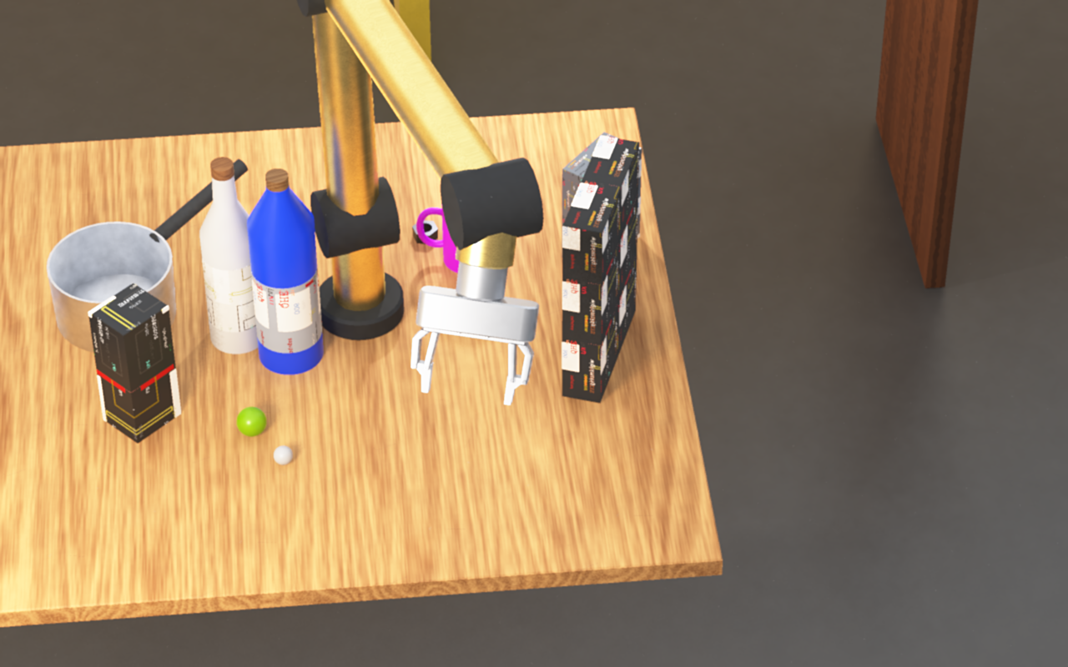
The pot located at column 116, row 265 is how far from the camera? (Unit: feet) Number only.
13.6

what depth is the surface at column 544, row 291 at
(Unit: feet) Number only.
13.5

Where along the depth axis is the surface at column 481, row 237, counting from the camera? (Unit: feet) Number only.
11.4

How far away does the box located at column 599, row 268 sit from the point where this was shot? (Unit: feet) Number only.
12.4

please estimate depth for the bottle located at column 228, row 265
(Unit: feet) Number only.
12.9

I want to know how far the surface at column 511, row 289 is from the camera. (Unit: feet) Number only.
13.5

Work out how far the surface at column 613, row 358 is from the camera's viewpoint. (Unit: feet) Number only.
13.1

